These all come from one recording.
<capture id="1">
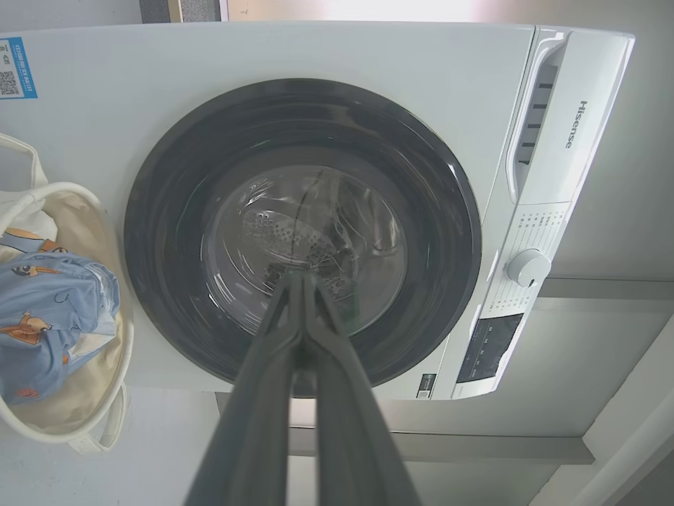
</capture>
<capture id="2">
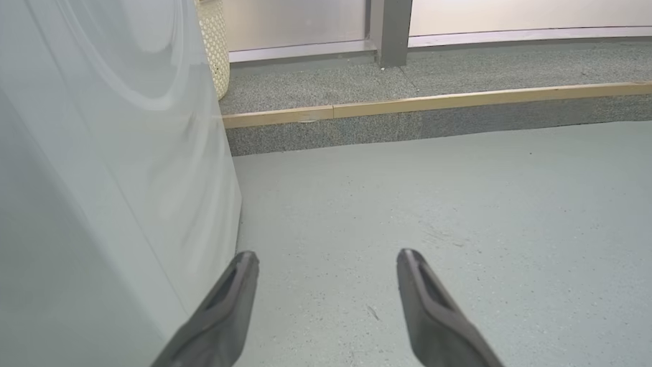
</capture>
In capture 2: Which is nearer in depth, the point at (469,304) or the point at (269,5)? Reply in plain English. That's the point at (469,304).
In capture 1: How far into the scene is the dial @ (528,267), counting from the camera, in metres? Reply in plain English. It's about 0.516 m away.
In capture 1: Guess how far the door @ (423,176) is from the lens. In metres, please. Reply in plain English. Roughly 0.434 m.
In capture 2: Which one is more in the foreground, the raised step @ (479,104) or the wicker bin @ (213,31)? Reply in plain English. Pretty sure it's the wicker bin.
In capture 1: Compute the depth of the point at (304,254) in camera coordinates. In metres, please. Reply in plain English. I'd say 0.541 m.
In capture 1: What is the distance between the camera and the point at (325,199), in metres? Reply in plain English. Close to 0.494 m.
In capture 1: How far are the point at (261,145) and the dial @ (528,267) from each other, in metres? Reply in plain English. Around 0.409 m.
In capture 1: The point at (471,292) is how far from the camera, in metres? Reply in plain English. 0.506 m.
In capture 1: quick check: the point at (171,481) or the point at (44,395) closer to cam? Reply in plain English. The point at (44,395), it seems.
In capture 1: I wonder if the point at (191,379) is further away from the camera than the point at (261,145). yep
